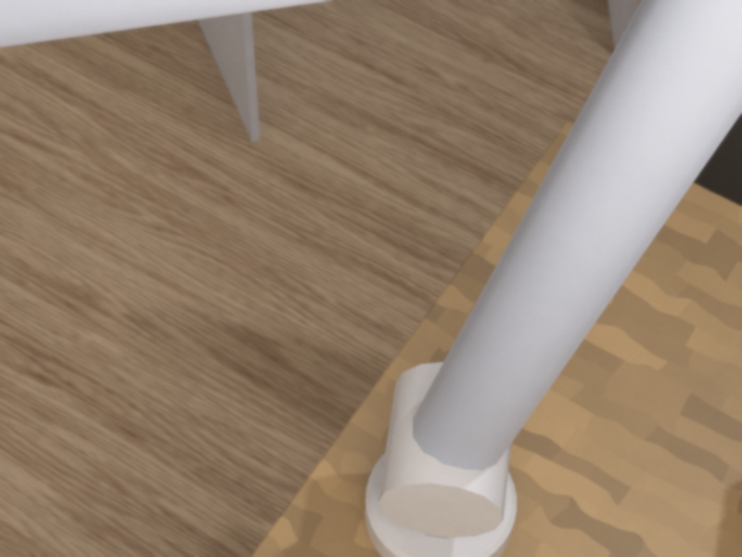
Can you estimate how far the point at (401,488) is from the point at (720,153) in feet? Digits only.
2.5
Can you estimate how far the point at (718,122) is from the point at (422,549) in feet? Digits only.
1.8
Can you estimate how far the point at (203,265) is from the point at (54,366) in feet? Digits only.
0.9
